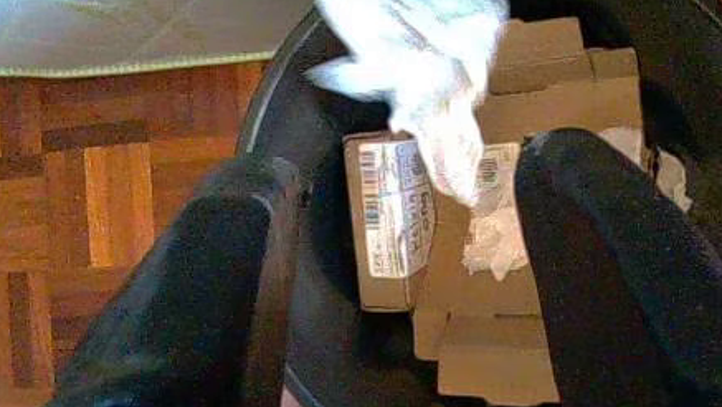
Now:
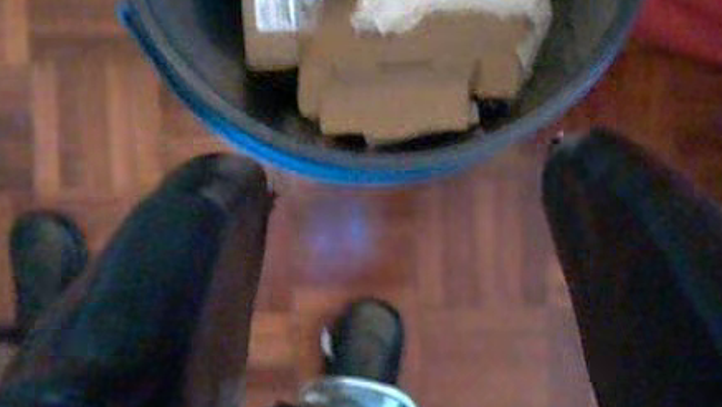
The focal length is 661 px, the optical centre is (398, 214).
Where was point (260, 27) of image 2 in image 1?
[373, 272]
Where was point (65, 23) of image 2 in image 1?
hidden
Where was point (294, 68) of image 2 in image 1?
[408, 314]
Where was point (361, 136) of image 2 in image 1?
[482, 400]
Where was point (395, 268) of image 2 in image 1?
out of view
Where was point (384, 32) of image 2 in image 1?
[499, 274]
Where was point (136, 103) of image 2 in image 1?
hidden
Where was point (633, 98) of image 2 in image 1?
out of view
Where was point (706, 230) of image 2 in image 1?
on the gripper
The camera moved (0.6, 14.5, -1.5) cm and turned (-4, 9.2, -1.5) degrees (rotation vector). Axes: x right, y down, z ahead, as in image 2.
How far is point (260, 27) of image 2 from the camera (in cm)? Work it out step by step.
Match in image 1: (373, 272)
Lens distortion: small
Corrected for the turn = (373, 272) rotated by (4, -9.2, 1.5) degrees = (264, 224)
Parallax in y = 224 − 27 = 197 px
Pixels from centre = 224 − 214 = 10 px
Depth = (focal length × move down − pixels from centre × move ahead) / parallax = (661 × 14.5 − 10 × (-1.5)) / 197 = (9584.5 − (-15)) / 197 = 9599.5 / 197 = 48.7 cm
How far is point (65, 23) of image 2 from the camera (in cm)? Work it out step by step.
Match in image 1: hidden, so can't triangulate
Depth ≈ 64.1 cm
